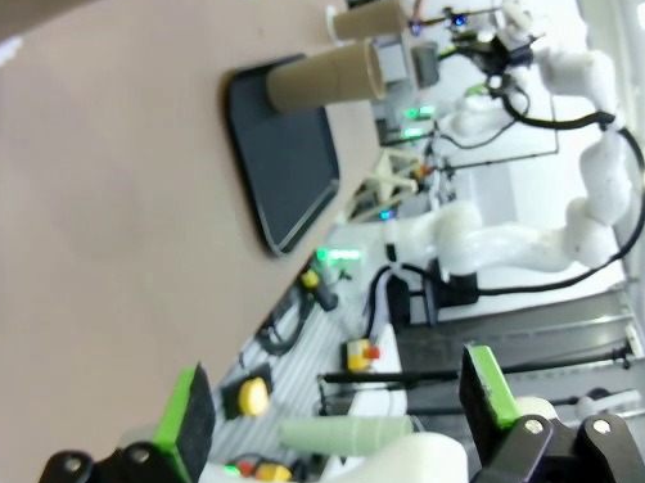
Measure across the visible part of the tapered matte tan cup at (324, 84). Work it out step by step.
Real size ≈ 6.8 cm
Opposite edges: (321, 54), (327, 103)
Apparent size = √((327 - 321)² + (103 - 54)²) = 49 px
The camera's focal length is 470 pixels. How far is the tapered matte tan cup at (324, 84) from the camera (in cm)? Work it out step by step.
Depth = focal length · real size / apparent size = 470 · 6.8 / 49 = 65.2 cm
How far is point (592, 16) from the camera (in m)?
3.398
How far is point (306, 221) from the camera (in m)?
0.741
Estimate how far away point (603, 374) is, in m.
3.203
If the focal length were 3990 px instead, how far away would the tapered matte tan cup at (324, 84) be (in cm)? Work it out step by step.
Depth = focal length · real size / apparent size = 3990 · 6.8 / 49 = 553.7 cm
